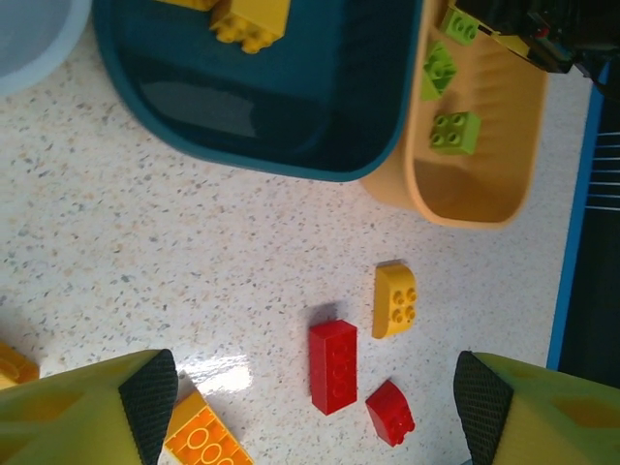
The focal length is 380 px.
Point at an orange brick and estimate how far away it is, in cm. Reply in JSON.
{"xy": [203, 441], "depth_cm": 22.8}
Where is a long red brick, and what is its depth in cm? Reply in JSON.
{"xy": [333, 366], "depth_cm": 28.1}
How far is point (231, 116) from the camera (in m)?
0.229
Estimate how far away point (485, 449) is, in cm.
7.8
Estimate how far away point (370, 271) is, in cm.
32.1
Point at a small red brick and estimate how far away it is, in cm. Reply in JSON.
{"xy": [390, 412], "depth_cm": 33.4}
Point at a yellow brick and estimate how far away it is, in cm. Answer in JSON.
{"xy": [395, 300], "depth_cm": 31.2}
